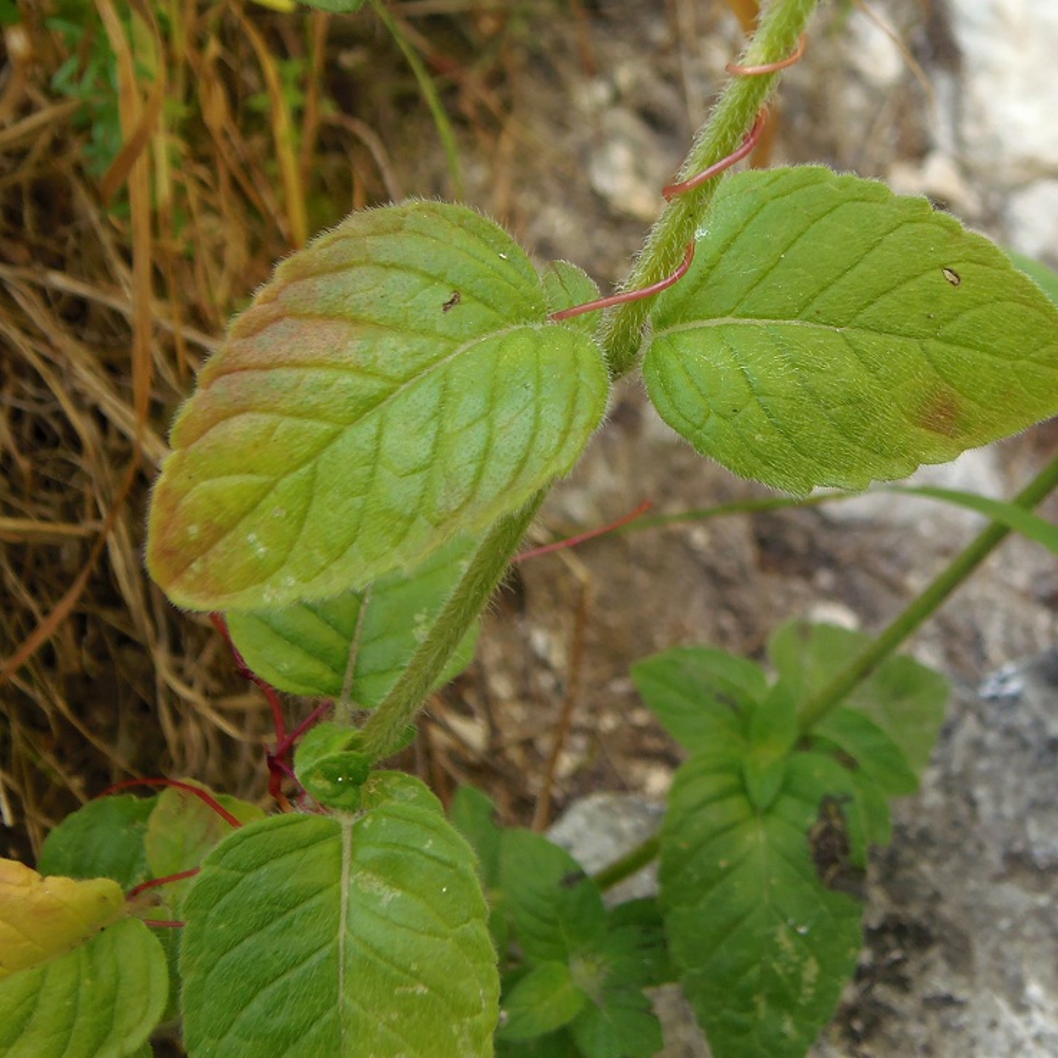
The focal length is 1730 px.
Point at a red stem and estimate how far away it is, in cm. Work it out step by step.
Pixel: (180, 787)
Opposite edges: (108, 787), (240, 821)
Size in pixels = sqrt((240 - 108)**2 + (821 - 787)**2) = 136 px
Real size ~ 1.4 cm
Distance from the camera = focal length * real size / size in pixels = 1730 * 1.4 / 136 = 17.8 cm
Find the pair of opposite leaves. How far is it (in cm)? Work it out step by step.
Pixel: (515, 397)
Opposite edges: (163, 469), (1040, 296)
Size in pixels = sqrt((1040 - 163)**2 + (469 - 296)**2) = 894 px
Real size ~ 7.6 cm
Distance from the camera = focal length * real size / size in pixels = 1730 * 7.6 / 894 = 14.7 cm
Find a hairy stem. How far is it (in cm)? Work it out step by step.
Pixel: (446, 633)
Opposite edges: (371, 753), (544, 489)
Size in pixels = sqrt((544 - 371)**2 + (753 - 489)**2) = 316 px
Real size ~ 3.0 cm
Distance from the camera = focal length * real size / size in pixels = 1730 * 3.0 / 316 = 16.4 cm
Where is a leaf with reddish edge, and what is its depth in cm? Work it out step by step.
Pixel: (371, 413)
Opposite edges: (155, 577), (539, 283)
Size in pixels = sqrt((539 - 155)**2 + (577 - 283)**2) = 484 px
Real size ~ 3.9 cm
Distance from the camera = focal length * real size / size in pixels = 1730 * 3.9 / 484 = 13.9 cm
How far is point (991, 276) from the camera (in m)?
0.148
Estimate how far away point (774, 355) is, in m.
0.151
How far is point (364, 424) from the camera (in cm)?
14.1
